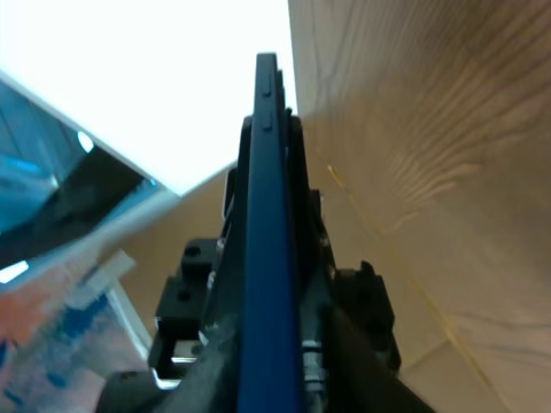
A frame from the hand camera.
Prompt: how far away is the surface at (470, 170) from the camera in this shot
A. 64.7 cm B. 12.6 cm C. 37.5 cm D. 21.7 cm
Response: C.

